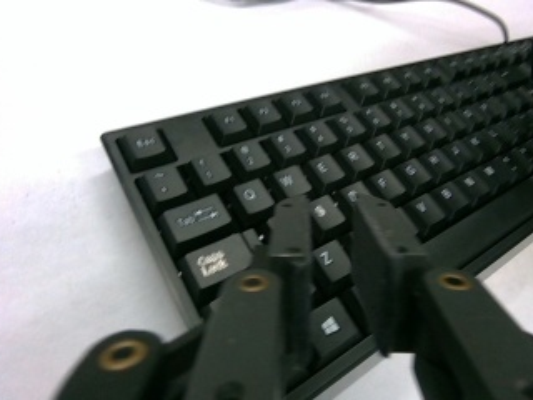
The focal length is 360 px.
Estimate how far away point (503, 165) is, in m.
0.195
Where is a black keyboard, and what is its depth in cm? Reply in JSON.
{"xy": [440, 135], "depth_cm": 19.4}
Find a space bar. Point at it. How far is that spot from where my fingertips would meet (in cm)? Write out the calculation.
Where the fingertips would meet: pixel (334, 220), depth ≈ 11.2 cm
Space bar: pixel (468, 237), depth ≈ 16.3 cm
Ahead = object depth - fingertip depth = 16.3 - 11.2 = 5.1 cm
Right of the fingertips ≈ 6.6 cm
Down from the fingertips ≈ 1.1 cm
Total distance = sqrt(ahead^2 + right^2 + down^2) = sqrt(5.1^2 + 6.6^2 + 1.1^2) = 8.4 cm
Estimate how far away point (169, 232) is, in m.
0.127
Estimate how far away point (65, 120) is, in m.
0.166
